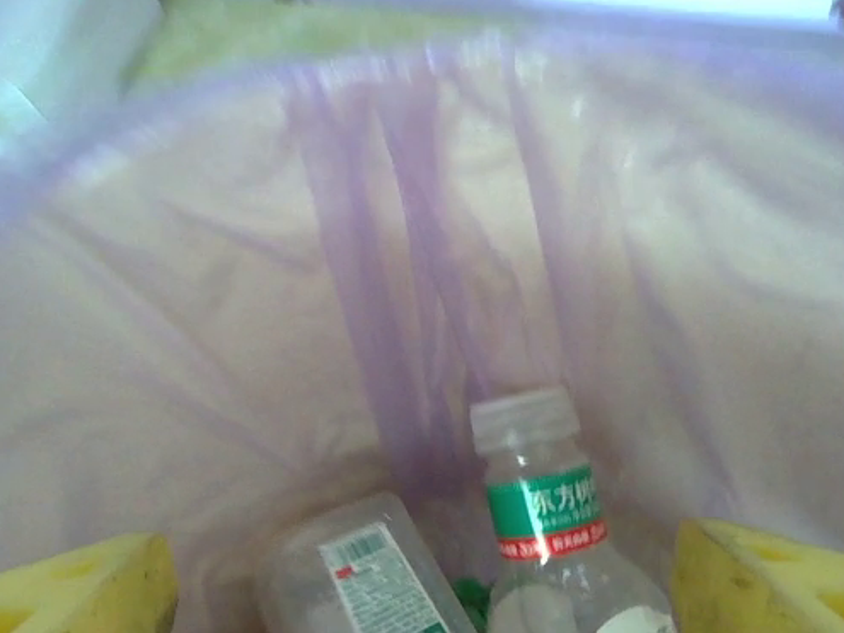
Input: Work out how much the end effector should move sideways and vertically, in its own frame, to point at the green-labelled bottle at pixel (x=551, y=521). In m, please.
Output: It's 0.050 m right and 0.102 m down.
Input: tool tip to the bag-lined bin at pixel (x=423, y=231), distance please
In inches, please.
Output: Approximately 4.1 in.
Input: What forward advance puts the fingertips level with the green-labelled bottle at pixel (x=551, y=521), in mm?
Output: Around 116 mm to go.
